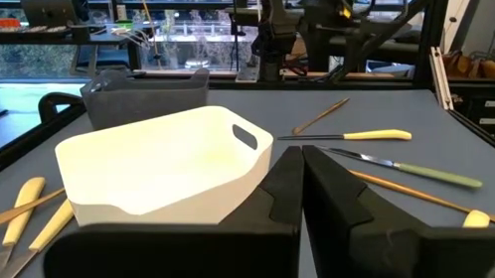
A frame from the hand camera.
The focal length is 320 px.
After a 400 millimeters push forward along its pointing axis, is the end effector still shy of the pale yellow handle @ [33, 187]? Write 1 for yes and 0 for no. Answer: 0
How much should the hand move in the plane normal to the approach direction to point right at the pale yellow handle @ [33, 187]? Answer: Left by 287 millimeters / down by 164 millimeters
